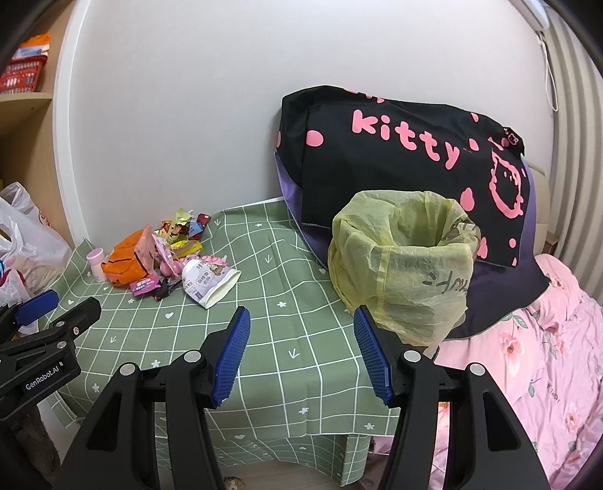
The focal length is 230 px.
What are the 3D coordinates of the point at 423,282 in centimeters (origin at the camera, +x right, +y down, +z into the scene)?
(13.7, 3.2, 23.5)

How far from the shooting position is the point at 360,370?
0.25 meters

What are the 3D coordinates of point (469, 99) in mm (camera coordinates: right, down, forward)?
(577, -531, 511)

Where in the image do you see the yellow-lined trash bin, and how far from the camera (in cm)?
(403, 264), 23.9 cm

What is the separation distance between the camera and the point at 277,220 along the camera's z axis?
0.51m

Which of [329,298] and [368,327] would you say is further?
[329,298]

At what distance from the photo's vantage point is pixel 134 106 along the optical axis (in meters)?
0.34

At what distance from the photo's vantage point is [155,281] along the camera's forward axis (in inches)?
14.00

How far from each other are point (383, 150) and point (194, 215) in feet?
1.45

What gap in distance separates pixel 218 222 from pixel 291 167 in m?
0.20

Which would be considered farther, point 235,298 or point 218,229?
point 218,229

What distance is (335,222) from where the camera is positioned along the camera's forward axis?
33.5cm

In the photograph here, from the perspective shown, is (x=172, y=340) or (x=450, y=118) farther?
(x=450, y=118)

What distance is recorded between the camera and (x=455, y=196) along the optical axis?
0.47 m

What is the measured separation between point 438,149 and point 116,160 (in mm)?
746

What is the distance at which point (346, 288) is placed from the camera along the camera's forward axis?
0.33 meters

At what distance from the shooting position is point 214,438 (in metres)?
0.24

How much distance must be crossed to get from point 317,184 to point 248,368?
33.4cm
